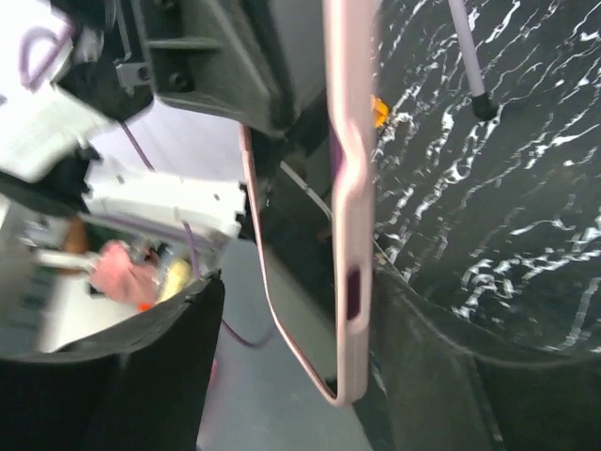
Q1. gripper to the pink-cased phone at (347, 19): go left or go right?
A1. right

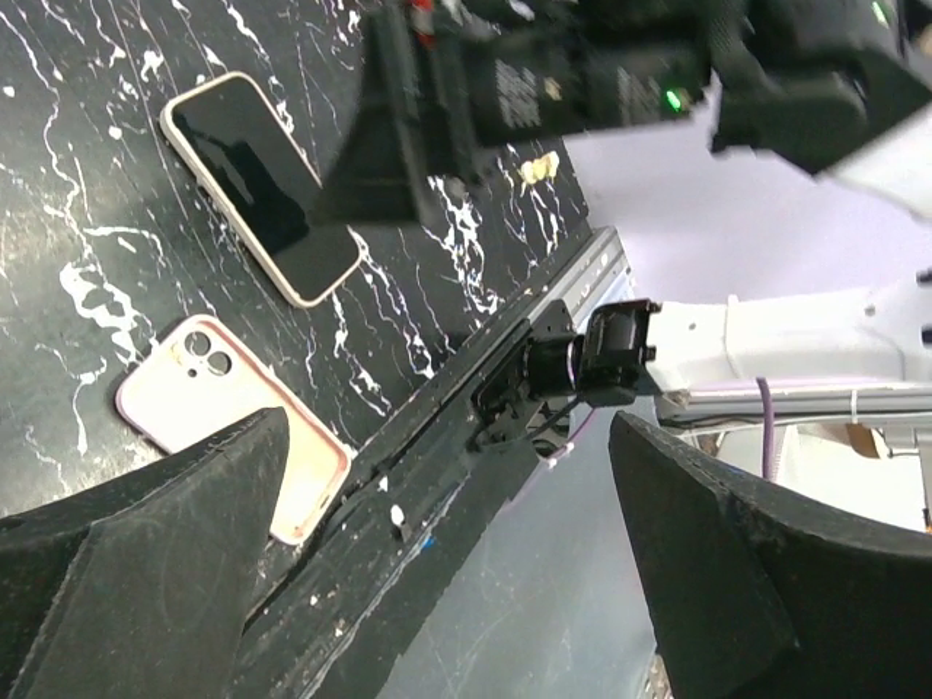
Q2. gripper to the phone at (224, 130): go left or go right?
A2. left

